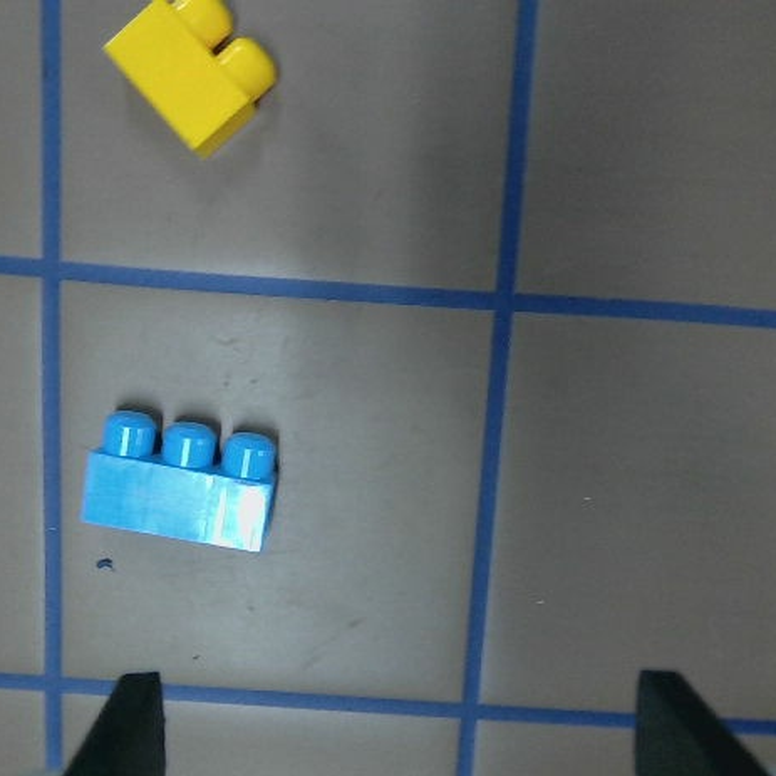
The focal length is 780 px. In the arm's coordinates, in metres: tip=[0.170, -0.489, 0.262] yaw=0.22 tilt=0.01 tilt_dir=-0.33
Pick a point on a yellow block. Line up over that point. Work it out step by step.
Yellow block: pixel (203, 91)
Going straight down, the gripper lands at: (366, 451)
Gap right in the image ≈ -0.074 m
Gap up in the image ≈ 0.183 m
Image right, in the arm's axes = (cos(yaw), sin(yaw)) = (cos(0.22), sin(0.22)) = (0.976, 0.218)
Image up, in the arm's axes = (-sin(yaw), cos(yaw)) = (-0.218, 0.976)
Move = gap right * image right + gap up * image up = -0.074 * (0.976, 0.218) + 0.183 * (-0.218, 0.976) = (-0.112, 0.162) m
Target = tip + move = (0.170, -0.489) + (-0.112, 0.162) = (0.058, -0.327) m
Length of the move = sqrt((-0.112)^2 + 0.162^2) = 0.197 m
Lined up before the move (within 0.02 m)? 0.197 >= 0.02, so no
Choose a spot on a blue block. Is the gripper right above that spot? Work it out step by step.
Blue block: pixel (170, 493)
Going straight down, the gripper lands at: (366, 451)
Gap right in the image ≈ -0.103 m
Gap up in the image ≈ -0.014 m
Image right, in the arm's axes = (cos(yaw), sin(yaw)) = (cos(0.22), sin(0.22)) = (0.976, 0.218)
Image up, in the arm's axes = (-sin(yaw), cos(yaw)) = (-0.218, 0.976)
Move = gap right * image right + gap up * image up = -0.103 * (0.976, 0.218) + (-0.014) * (-0.218, 0.976) = (-0.097, -0.036) m
Target = tip + move = (0.170, -0.489) + (-0.097, -0.036) = (0.073, -0.525) m
Length of the move = sqrt((-0.097)^2 + (-0.036)^2) = 0.103 m
Lined up (within 0.02 m)? 0.103 >= 0.02, so no
